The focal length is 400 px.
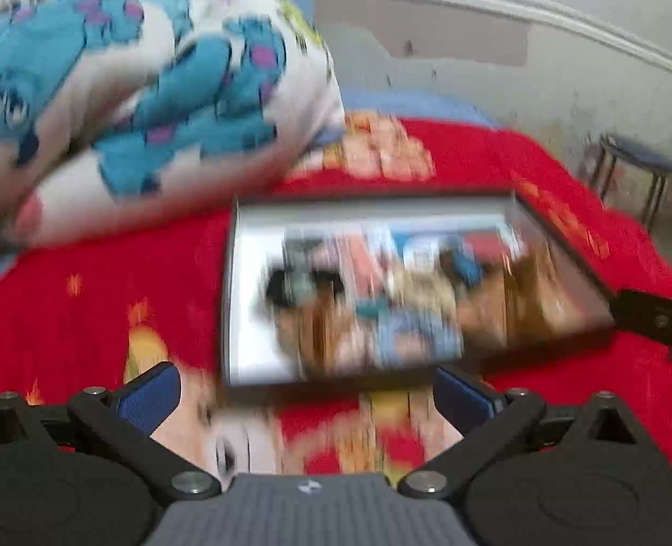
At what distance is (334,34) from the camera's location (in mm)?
1021

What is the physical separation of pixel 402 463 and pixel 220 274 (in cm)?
22.8

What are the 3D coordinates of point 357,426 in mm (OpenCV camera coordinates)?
(14, 98, 242)

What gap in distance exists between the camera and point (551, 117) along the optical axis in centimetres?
124.2

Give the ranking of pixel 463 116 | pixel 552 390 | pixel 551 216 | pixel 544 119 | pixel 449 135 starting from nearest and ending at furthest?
pixel 552 390, pixel 551 216, pixel 449 135, pixel 463 116, pixel 544 119

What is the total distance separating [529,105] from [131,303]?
138.6 cm

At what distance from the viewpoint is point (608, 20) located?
1007mm

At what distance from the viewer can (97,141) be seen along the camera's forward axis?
390 millimetres

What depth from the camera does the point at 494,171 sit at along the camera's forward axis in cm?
56.0

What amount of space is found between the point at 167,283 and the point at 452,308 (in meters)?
0.24

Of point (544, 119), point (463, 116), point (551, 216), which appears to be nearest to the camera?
point (551, 216)

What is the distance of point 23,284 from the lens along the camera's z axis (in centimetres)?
31.2

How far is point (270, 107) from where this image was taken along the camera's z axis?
410mm

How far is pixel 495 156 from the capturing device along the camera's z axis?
0.61m

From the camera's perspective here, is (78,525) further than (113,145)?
No

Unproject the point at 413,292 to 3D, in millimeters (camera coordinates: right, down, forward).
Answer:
(59, 15, 302)

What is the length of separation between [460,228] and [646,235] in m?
0.34

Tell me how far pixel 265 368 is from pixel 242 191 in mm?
248

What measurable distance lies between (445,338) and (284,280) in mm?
132

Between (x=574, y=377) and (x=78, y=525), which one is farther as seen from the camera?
(x=574, y=377)

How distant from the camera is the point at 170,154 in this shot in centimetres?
38.2

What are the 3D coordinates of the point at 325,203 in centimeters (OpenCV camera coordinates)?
(-1.0, -7.1, 40.4)

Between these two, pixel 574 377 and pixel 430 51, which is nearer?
pixel 574 377
